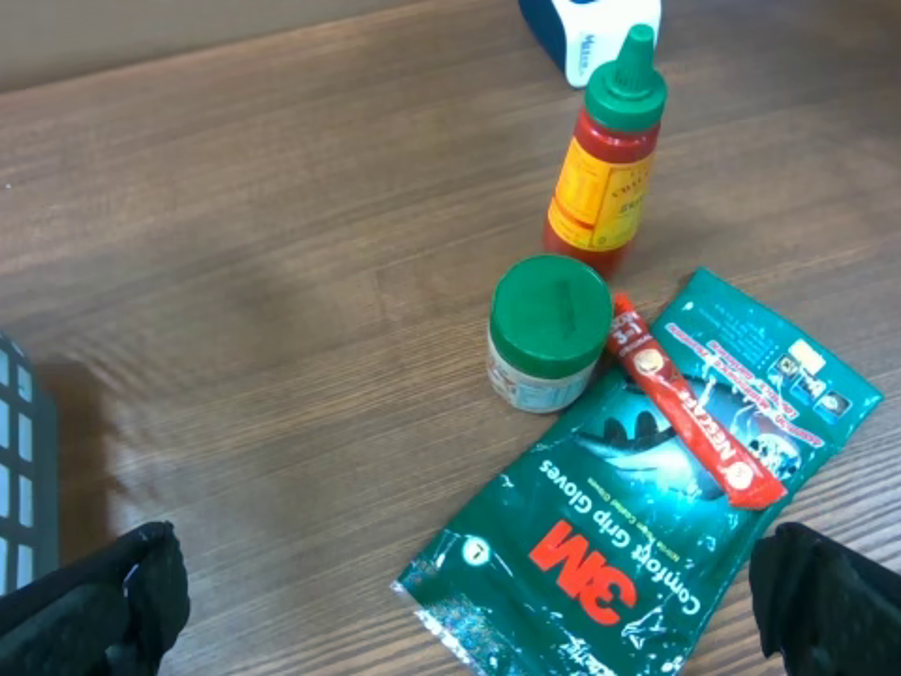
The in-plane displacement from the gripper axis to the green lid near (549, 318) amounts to 38mm right and 60mm down.
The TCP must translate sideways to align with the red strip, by 153mm right.
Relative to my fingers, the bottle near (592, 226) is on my right.
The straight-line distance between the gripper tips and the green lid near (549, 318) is 236mm.
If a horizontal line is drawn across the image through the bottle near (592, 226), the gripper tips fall below it.
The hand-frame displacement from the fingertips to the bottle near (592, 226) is 69mm right, 28mm down and 290mm forward.
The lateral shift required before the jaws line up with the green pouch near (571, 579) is 50mm right.
